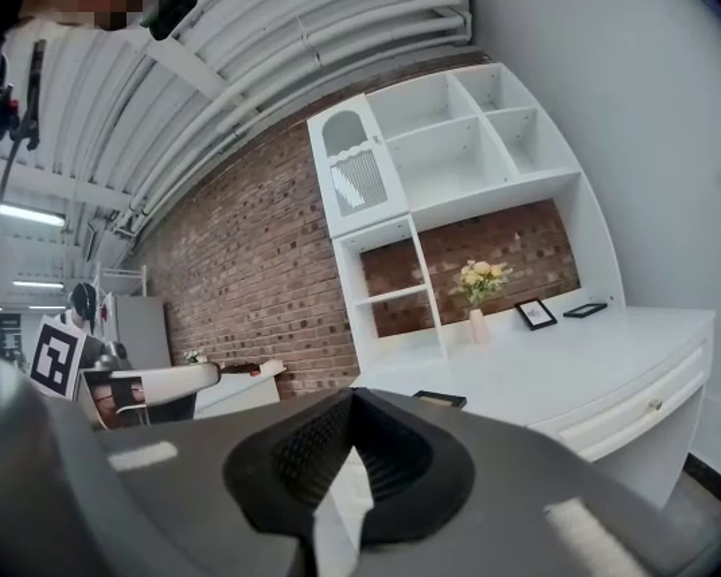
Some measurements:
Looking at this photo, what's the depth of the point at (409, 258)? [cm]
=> 92.2 cm
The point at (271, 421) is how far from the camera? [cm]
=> 7.0 cm
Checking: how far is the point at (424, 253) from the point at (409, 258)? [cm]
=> 7.3 cm
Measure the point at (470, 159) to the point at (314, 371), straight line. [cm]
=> 132.5 cm
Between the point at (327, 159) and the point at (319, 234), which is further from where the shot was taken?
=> the point at (319, 234)
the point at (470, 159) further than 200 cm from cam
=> no
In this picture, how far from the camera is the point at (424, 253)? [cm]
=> 91.0 cm
